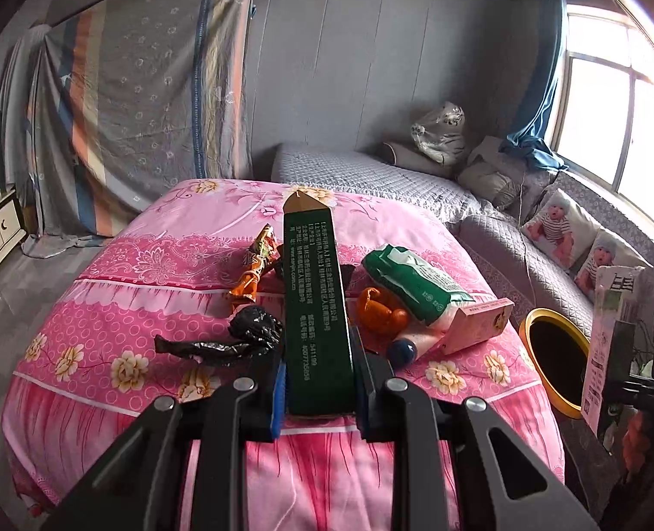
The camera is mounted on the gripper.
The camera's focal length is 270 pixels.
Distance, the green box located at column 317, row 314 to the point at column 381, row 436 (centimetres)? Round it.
The distance is about 5 centimetres.
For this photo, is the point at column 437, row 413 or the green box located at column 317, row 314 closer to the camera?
The point at column 437, row 413 is closest.
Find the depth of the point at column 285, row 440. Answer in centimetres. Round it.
Maybe 18 centimetres.
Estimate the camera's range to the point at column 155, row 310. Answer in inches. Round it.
I'd estimate 11 inches.
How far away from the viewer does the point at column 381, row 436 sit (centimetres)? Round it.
Around 7 centimetres.
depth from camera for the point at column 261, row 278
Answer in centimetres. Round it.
Approximately 36 centimetres.
